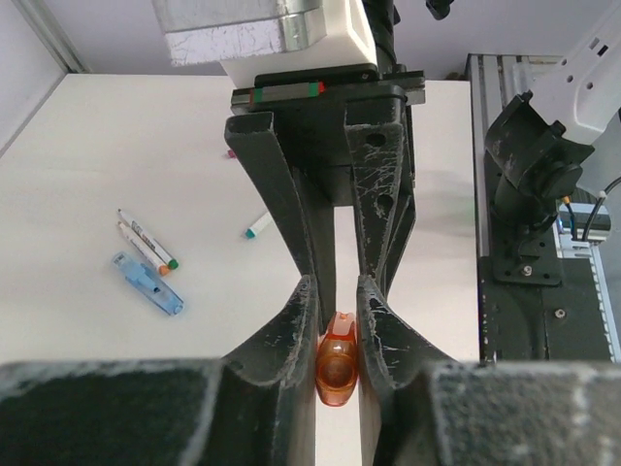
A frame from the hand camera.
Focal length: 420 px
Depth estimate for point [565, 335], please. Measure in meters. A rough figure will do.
0.39 m

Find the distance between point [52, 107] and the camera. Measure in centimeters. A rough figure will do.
73 cm

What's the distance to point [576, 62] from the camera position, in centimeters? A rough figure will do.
33 cm

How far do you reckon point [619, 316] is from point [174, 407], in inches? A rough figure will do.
19 in

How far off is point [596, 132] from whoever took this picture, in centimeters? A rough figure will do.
34 cm

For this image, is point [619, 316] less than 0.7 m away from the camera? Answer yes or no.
yes

